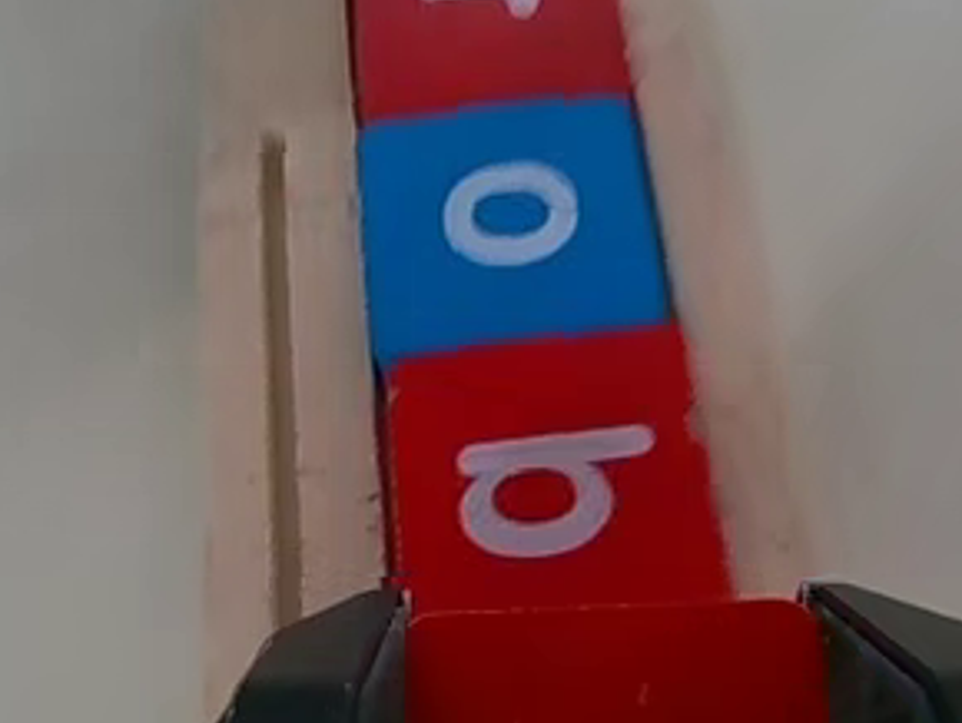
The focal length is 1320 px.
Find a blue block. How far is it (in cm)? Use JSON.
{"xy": [509, 210], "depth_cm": 15.0}
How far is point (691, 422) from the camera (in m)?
0.137
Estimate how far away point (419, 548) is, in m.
0.132
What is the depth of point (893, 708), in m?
0.080
